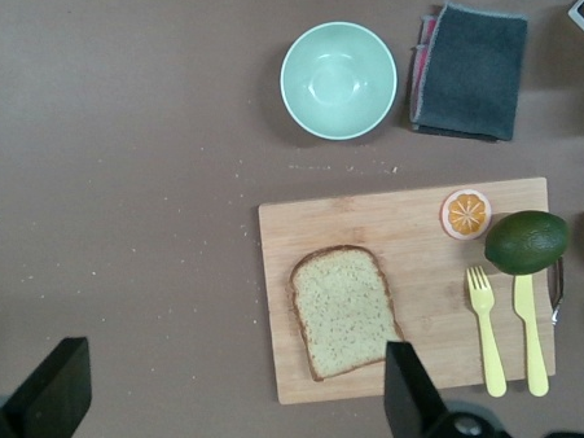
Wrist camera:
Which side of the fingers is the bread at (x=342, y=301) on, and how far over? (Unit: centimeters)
About 9.1 centimeters right.
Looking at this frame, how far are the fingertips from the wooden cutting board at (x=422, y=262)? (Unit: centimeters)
Close to 44.7 centimeters.
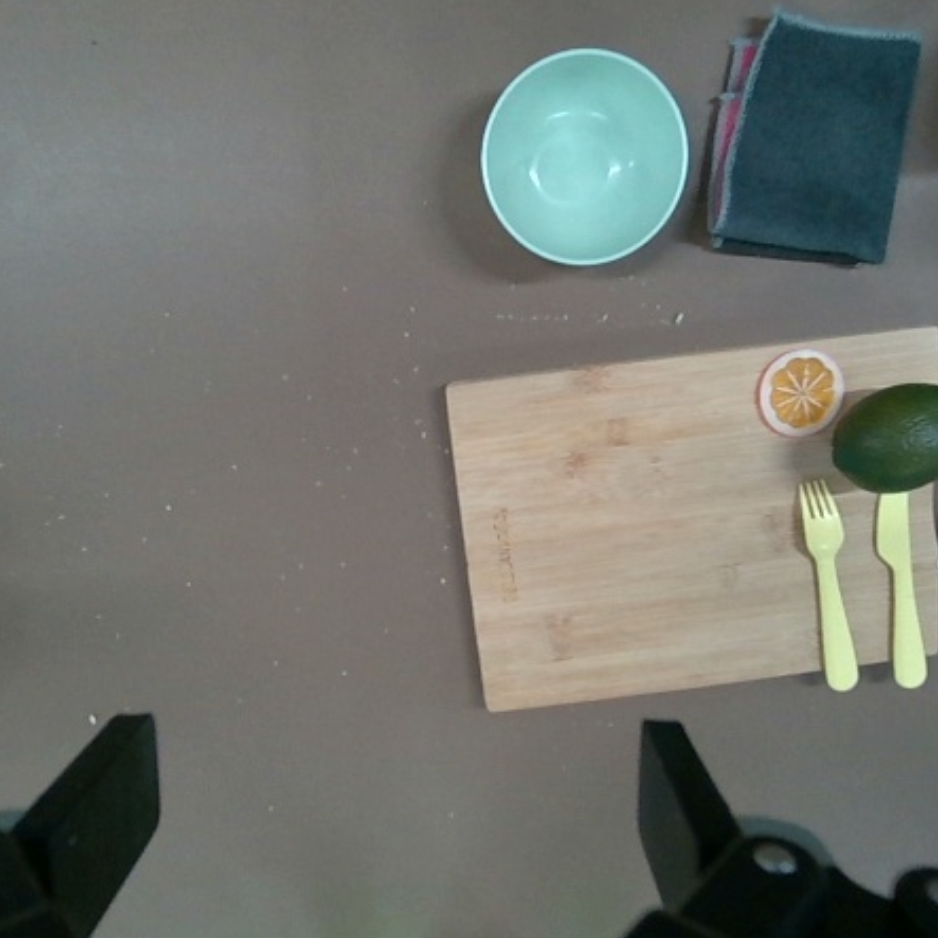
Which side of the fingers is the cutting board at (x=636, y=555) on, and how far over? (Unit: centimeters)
About 13.5 centimeters right.
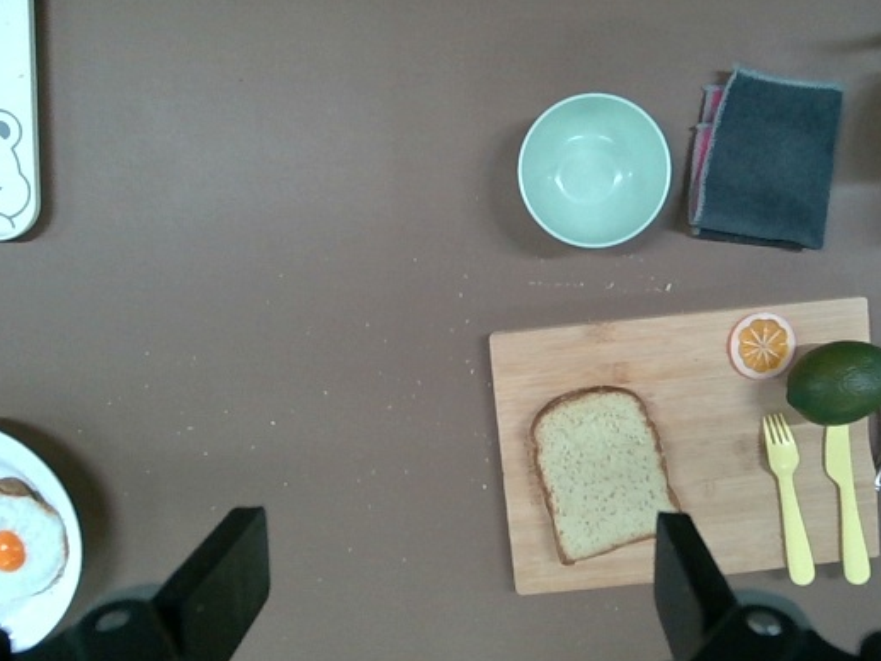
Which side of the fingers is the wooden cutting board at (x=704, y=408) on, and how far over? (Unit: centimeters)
About 18.3 centimeters right.
